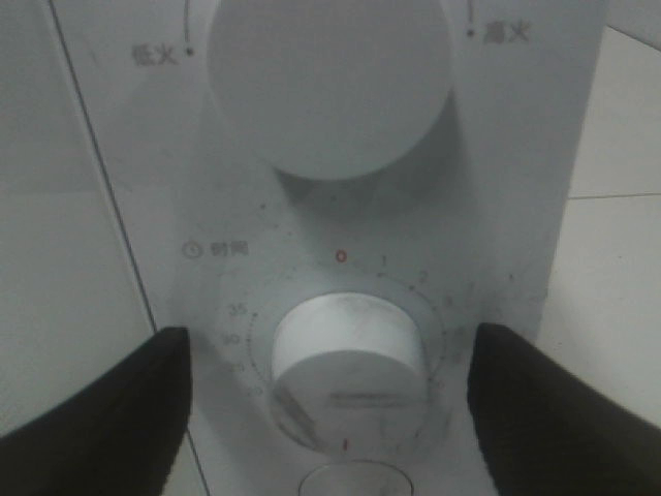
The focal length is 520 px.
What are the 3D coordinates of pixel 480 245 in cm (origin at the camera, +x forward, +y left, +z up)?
(11.2, -3.3, -0.4)

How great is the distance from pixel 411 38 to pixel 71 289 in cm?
9.5

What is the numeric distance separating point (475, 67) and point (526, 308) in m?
0.060

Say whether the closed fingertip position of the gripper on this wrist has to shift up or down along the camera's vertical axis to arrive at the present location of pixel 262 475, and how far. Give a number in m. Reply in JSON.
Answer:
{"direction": "down", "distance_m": 0.044}

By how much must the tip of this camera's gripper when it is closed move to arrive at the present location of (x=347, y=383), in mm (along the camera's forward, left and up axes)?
(-8, -4, -3)

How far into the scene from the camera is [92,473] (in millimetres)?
71

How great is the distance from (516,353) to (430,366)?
3.5cm

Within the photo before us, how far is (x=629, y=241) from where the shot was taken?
35.2cm

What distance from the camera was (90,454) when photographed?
2.80 inches

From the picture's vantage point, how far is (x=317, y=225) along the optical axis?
0.110 m

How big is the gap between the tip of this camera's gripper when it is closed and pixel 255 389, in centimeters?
2.8

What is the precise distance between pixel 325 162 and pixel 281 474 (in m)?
0.114

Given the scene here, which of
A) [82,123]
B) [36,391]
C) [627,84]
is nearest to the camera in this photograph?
[82,123]

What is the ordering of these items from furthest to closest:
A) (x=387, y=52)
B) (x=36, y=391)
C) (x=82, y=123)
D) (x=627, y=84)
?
(x=627, y=84) → (x=36, y=391) → (x=82, y=123) → (x=387, y=52)

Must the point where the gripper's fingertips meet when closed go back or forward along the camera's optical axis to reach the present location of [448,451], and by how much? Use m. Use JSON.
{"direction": "forward", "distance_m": 0.031}

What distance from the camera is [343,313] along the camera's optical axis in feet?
0.375

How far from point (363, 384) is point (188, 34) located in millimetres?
78

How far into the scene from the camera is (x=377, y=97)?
0.078 meters

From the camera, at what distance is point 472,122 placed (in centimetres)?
9.7

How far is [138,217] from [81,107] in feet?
0.080

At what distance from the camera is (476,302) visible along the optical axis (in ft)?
0.397

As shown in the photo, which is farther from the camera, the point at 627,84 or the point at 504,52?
the point at 627,84

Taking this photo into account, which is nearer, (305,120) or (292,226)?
(305,120)

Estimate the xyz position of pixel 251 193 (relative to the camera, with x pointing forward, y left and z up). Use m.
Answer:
(0.106, 0.016, 0.007)

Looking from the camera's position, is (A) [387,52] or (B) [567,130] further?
(B) [567,130]

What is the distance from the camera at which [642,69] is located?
0.653 m

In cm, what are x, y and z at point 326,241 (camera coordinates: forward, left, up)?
(11.2, 0.1, -0.3)
